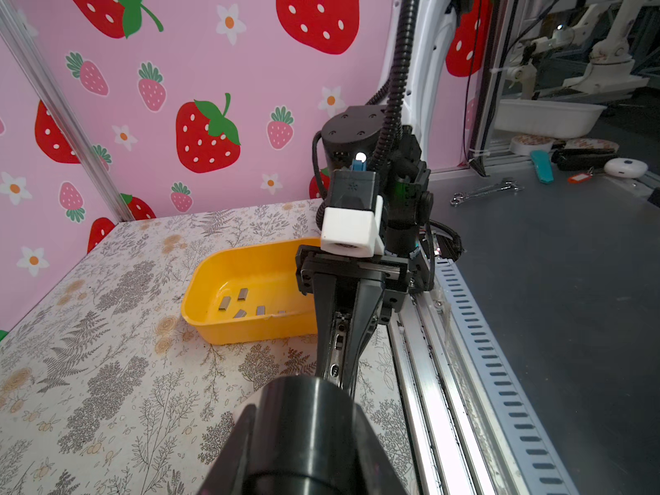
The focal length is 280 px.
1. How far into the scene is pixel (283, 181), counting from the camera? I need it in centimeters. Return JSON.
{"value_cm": 78.2}
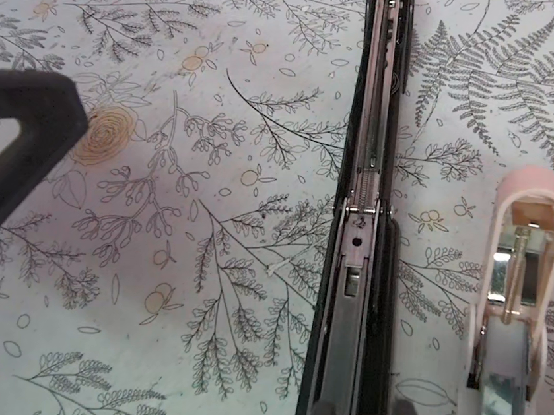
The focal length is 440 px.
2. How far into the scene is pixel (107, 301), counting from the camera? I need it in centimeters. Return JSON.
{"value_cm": 22.7}
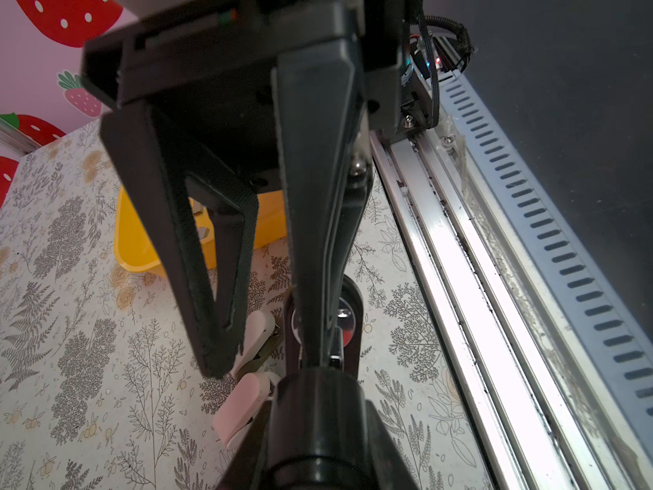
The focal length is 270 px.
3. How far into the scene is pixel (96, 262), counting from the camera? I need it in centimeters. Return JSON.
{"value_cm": 39.6}
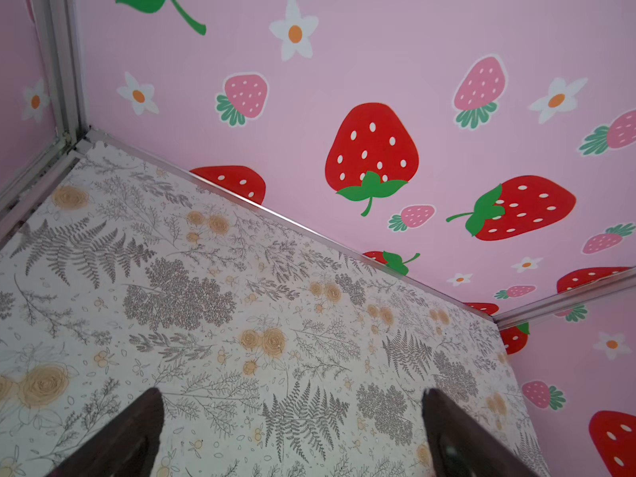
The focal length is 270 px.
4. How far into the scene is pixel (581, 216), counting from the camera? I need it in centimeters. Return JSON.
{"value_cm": 60.0}
